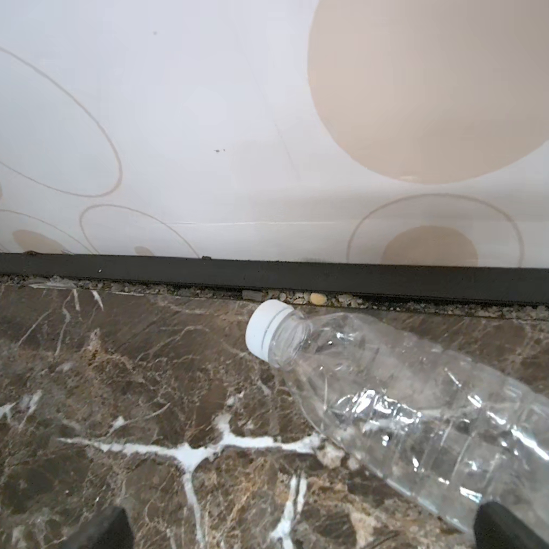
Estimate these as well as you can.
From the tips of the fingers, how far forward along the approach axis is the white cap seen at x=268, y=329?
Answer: 10.6 cm
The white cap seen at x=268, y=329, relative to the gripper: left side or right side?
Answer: left
